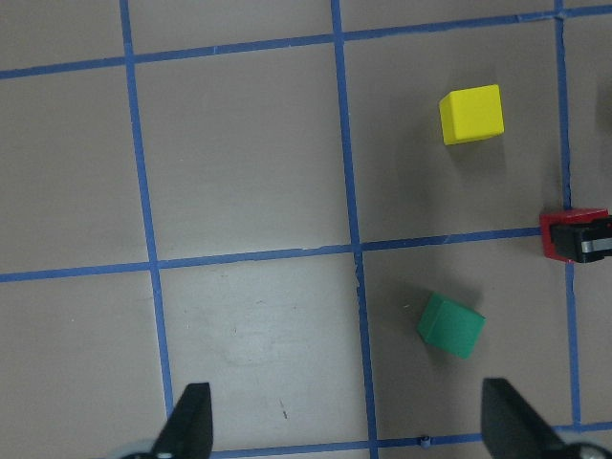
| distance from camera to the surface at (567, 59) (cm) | 48.9 |
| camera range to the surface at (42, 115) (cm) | 51.4 |
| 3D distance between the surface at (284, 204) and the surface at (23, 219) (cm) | 31.2 |
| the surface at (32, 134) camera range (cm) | 51.6 |
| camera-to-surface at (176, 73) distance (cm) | 50.5 |
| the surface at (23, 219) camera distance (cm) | 52.5 |
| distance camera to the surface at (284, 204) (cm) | 51.3 |
